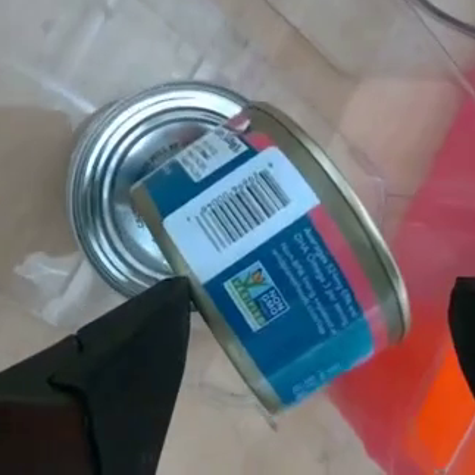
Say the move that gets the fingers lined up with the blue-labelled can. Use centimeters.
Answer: 1.0 to the left / 0.6 up
